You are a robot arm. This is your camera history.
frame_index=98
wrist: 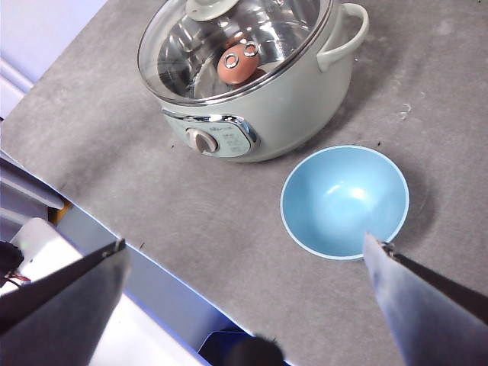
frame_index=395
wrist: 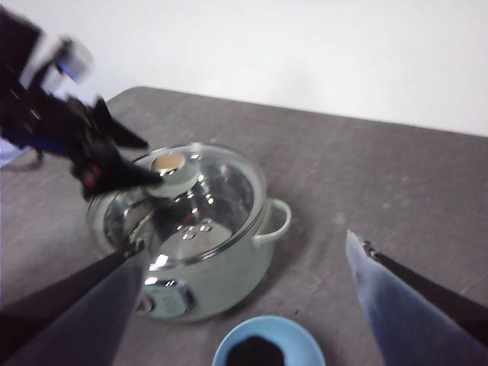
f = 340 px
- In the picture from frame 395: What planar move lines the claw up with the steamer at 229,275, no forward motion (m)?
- 0.024 metres left; 0.181 metres down
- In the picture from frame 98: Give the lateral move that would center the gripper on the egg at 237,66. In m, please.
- 0.016 metres left
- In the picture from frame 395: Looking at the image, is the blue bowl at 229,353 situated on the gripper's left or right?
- Left
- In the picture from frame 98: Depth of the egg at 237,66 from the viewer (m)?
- Approximately 0.434 metres
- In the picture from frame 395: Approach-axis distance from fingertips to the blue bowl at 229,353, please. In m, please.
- Approximately 0.181 metres
